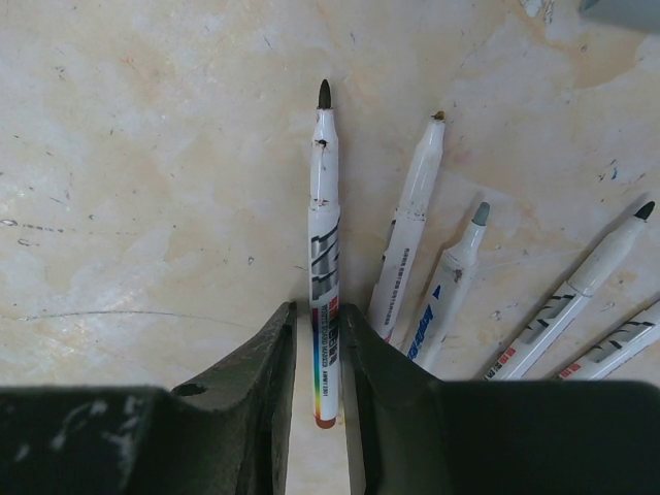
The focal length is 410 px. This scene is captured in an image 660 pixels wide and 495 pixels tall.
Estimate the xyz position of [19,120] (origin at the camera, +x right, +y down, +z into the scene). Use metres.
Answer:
(-0.091, -0.038, 0.117)

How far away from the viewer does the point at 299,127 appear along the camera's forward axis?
11.8 centimetres

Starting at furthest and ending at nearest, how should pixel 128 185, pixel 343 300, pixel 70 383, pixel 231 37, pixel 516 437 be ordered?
pixel 70 383
pixel 343 300
pixel 128 185
pixel 231 37
pixel 516 437

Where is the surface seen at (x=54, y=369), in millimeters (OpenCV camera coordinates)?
(-115, 50, 167)

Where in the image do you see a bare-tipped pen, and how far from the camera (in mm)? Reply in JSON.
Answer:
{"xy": [324, 227], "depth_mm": 123}

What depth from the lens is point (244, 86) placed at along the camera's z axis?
112 millimetres

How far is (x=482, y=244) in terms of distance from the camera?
136mm

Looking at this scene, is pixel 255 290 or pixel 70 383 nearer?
pixel 255 290

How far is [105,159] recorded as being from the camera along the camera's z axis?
123 mm

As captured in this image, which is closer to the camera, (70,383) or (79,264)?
(79,264)

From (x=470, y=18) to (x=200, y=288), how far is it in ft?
0.39

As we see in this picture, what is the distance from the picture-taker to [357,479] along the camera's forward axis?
0.09 meters

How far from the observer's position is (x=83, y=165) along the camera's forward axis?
0.12 meters

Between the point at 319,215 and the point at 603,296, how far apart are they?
11.0 centimetres

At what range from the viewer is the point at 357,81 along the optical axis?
112mm

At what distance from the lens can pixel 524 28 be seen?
0.344 ft

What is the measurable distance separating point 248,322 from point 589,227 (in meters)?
0.12
